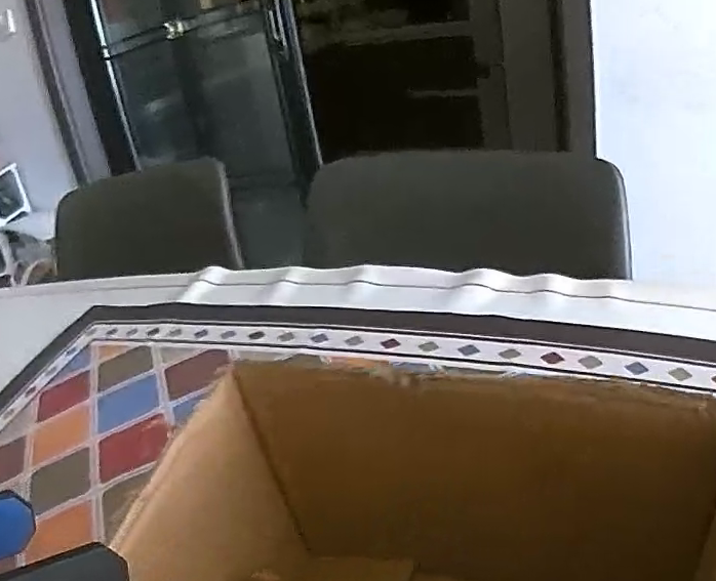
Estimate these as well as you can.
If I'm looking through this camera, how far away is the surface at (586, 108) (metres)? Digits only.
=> 1.23
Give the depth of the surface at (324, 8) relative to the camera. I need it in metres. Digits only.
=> 3.47
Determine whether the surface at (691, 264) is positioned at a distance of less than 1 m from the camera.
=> No.
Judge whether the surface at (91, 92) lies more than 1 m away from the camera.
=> Yes.
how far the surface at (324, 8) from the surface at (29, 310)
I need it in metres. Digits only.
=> 3.10
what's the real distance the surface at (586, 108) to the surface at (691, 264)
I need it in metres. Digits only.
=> 0.42
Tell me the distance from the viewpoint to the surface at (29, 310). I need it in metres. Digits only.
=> 0.88
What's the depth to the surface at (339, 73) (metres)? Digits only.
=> 3.47
